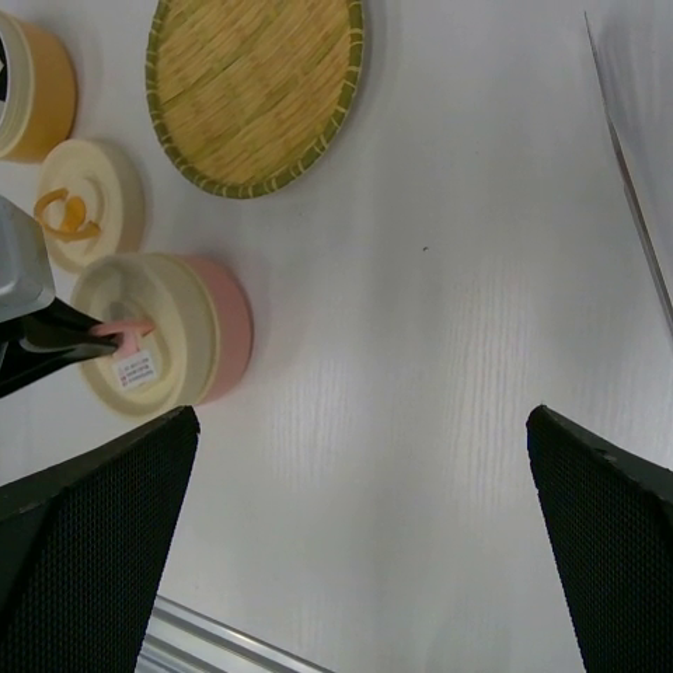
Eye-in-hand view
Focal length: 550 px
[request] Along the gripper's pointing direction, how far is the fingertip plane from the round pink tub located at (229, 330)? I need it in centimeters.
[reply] 17.0 cm from the fingertips.
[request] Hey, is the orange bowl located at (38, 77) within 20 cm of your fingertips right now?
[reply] No
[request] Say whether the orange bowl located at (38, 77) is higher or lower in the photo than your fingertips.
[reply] In the photo, the orange bowl located at (38, 77) appears higher than the fingertips.
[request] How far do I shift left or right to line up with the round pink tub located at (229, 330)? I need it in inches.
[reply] 3.7 in left, approximately.
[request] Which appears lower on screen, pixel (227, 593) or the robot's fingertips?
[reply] In the picture, pixel (227, 593) appears lower than the robot's fingertips.
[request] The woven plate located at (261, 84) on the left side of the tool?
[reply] Yes
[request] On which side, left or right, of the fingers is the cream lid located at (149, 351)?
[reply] Hmm, left.
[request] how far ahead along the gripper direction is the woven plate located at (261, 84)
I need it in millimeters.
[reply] 290 mm or so.
